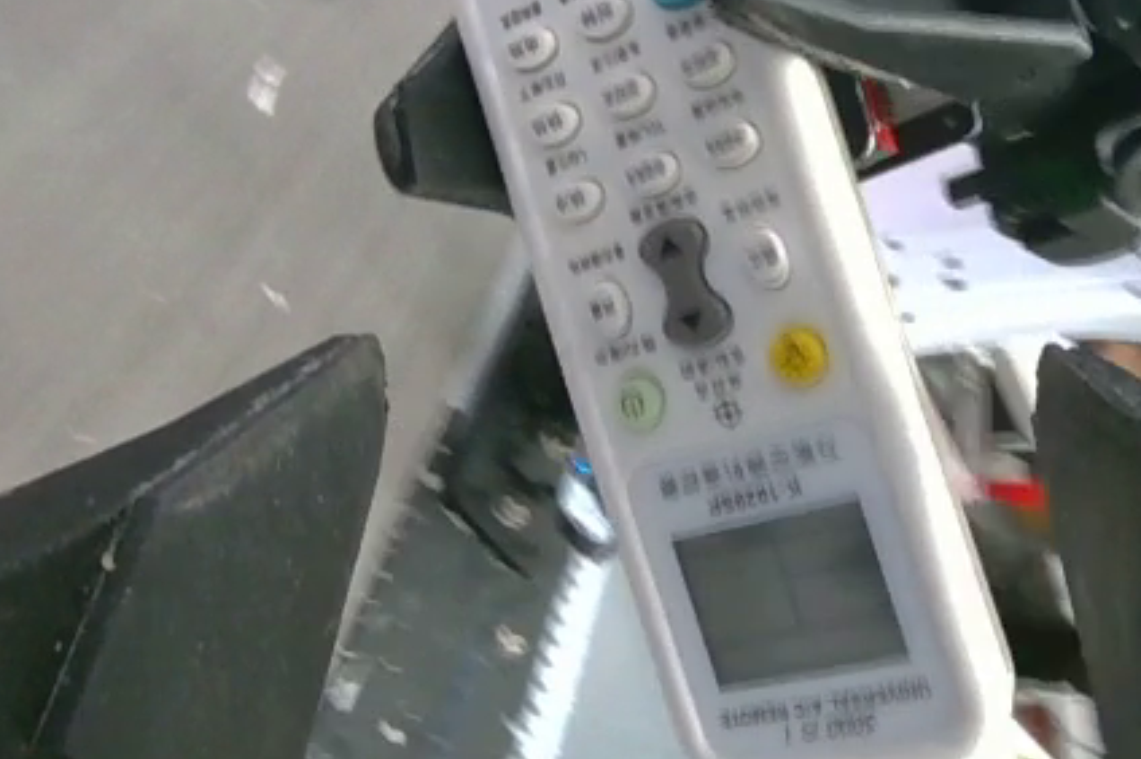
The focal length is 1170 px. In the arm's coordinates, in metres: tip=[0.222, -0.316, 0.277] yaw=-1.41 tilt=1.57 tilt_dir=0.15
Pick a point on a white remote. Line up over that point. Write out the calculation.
White remote: pixel (824, 639)
Where the gripper would land: (702, 361)
Offset right in the picture ≈ 0.027 m
Offset up in the picture ≈ -0.028 m
Picture right, in the arm's axes = (cos(yaw), sin(yaw)) = (cos(-1.41), sin(-1.41)) = (0.160, -0.987)
Picture up, in the arm's axes = (-sin(yaw), cos(yaw)) = (0.987, 0.160)
Move = offset right · picture right + offset up · picture up = 0.027 · (0.160, -0.987) + (-0.028) · (0.987, 0.160) = (-0.023, -0.031) m
Target = tip + move = (0.222, -0.316) + (-0.023, -0.031) = (0.199, -0.347) m
Length of the move = √((-0.023)² + (-0.031)²) = 0.039 m
Lined up before the move (within 0.02 m)? 0.039 ≥ 0.02, so no
